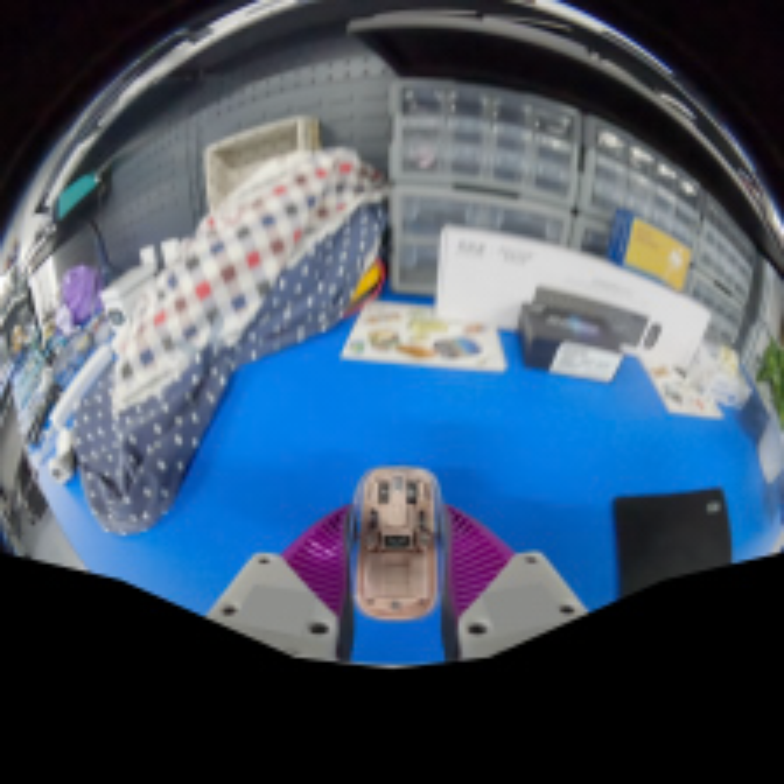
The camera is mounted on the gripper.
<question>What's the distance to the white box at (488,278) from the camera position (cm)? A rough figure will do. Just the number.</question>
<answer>40</answer>
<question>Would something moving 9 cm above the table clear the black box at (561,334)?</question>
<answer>yes</answer>
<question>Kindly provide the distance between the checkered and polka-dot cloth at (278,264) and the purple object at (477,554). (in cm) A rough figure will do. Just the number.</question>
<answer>38</answer>
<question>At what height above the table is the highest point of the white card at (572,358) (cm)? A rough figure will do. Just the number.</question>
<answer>5</answer>
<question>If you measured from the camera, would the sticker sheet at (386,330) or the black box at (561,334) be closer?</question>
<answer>black box</answer>
